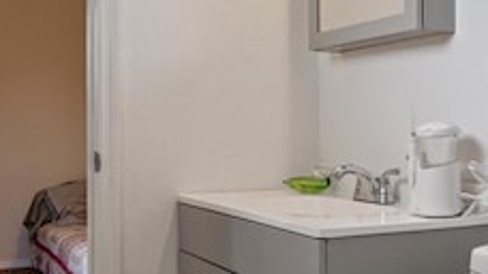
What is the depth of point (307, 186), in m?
1.984
